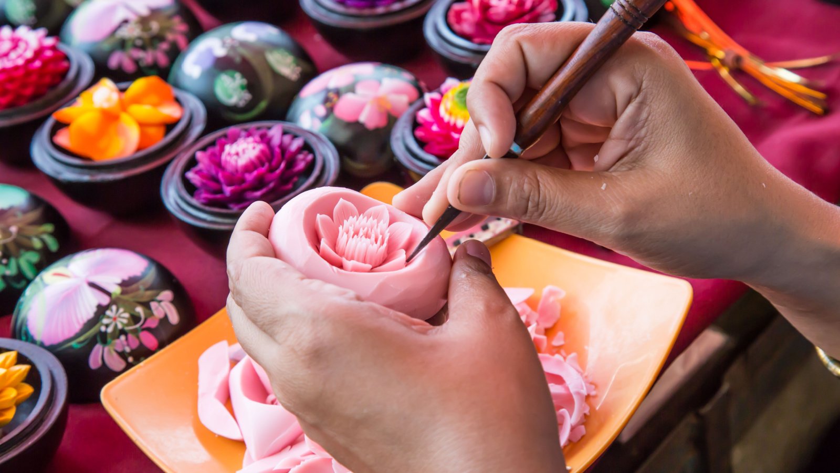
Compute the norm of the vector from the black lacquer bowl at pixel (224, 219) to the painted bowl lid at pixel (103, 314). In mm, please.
Just about 69 millimeters.
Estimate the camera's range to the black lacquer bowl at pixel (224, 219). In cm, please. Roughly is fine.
Somewhere near 46 centimeters.
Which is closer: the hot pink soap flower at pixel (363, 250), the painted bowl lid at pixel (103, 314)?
That's the hot pink soap flower.
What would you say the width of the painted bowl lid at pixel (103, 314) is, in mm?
About 78 millimeters.
